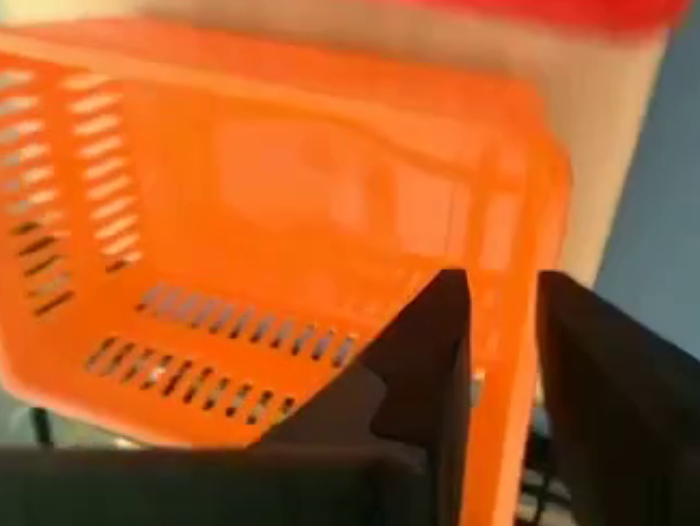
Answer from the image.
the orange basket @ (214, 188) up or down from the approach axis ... down
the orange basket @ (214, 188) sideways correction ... 8.3 centimetres left
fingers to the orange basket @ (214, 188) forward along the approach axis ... 11.3 centimetres
